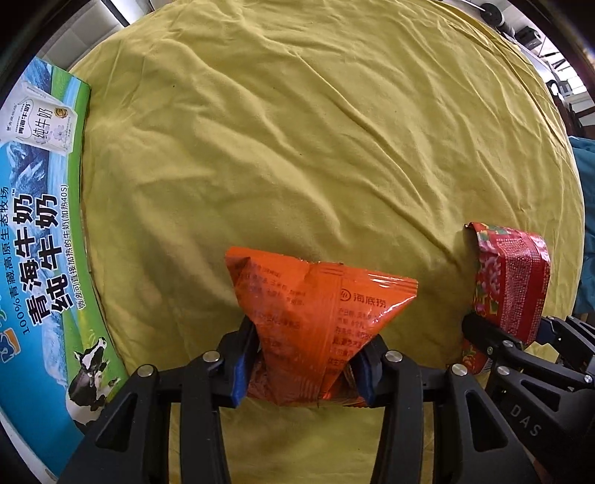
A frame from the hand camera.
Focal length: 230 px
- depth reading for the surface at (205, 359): 3 inches.
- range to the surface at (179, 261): 4 inches.
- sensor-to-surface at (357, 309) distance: 3 inches.
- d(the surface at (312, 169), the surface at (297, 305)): 3 inches.
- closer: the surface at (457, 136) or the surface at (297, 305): The surface at (297, 305).
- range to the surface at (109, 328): 4 inches.
